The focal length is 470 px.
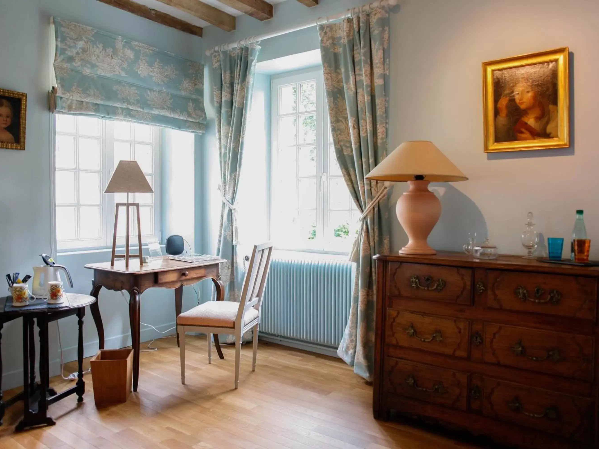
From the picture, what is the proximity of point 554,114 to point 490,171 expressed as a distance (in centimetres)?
43

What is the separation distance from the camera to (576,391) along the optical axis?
203 cm

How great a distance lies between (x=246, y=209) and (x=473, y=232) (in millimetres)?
1975

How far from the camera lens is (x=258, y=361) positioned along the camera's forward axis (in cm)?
349

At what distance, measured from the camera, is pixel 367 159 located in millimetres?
3115

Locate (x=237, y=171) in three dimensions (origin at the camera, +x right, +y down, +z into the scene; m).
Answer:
(-0.52, -0.44, 3.88)

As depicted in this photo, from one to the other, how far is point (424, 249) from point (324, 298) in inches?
46.7

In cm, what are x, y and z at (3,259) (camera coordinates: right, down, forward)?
(-188, 22, 294)

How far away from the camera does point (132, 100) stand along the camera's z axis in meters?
3.59

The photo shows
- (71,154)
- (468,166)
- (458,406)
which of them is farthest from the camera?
(71,154)

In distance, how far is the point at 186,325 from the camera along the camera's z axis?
3025 millimetres

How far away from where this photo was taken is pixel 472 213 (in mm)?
2788

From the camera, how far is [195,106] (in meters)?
4.08

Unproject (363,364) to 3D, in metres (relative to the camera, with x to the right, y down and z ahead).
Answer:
(0.42, 0.92, 3.05)

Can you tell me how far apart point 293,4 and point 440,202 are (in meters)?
1.99

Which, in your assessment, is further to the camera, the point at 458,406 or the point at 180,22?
the point at 180,22

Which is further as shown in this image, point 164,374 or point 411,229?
point 164,374

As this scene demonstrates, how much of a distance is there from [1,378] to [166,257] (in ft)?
4.44

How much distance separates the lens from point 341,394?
2.89 metres

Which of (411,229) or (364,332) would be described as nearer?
(411,229)

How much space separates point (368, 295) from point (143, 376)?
1.62 metres

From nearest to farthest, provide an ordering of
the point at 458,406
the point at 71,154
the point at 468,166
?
the point at 458,406 → the point at 468,166 → the point at 71,154

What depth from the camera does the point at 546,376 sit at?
6.89 feet
